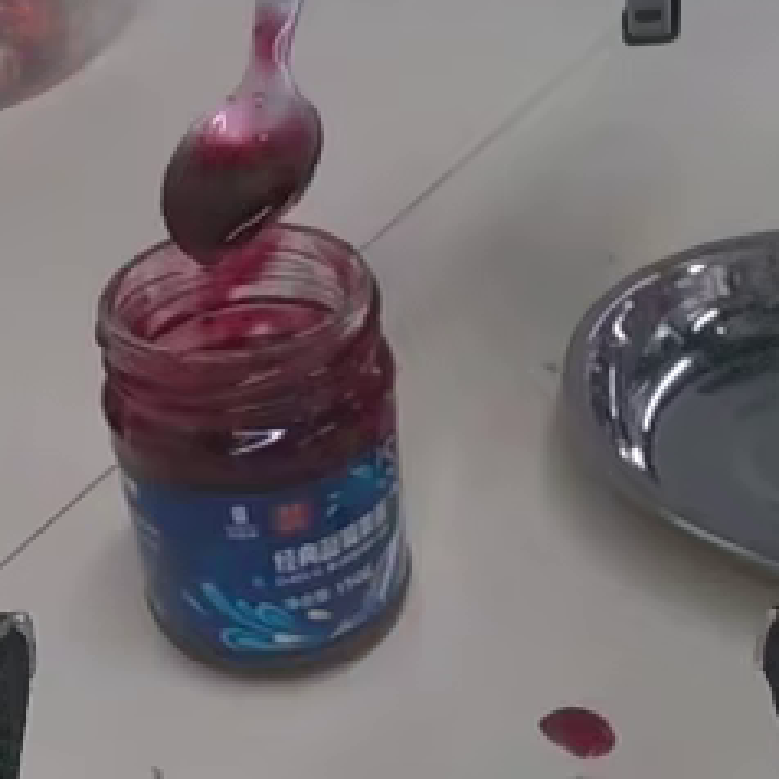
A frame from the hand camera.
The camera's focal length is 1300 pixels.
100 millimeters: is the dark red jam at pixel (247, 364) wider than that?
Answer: no
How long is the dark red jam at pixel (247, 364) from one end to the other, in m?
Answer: It's about 0.085 meters long.
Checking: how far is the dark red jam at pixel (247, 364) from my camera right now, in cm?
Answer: It's roughly 23.0 centimeters from the lens.
